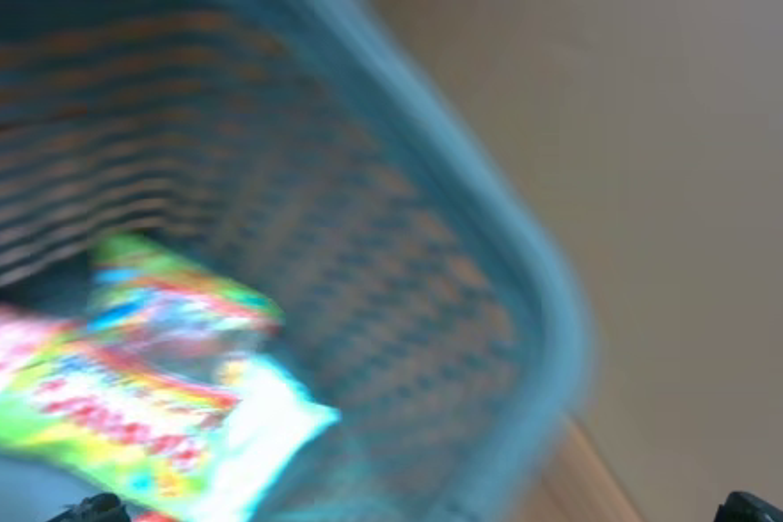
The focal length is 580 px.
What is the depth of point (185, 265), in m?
0.442
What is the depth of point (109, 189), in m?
0.377
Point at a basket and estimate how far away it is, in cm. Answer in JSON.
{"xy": [228, 125], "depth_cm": 37.0}
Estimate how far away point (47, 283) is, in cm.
39.9
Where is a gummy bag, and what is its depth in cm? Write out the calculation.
Location: (176, 313)
Edges: (96, 277), (251, 351)
Size in pixels = sqrt((251 - 96)^2 + (351 - 277)^2) = 172 px
Actual size: about 12.0 cm
Depth = focal length * actual size / size in pixels = 580 * 12.0 / 172 = 40.5 cm
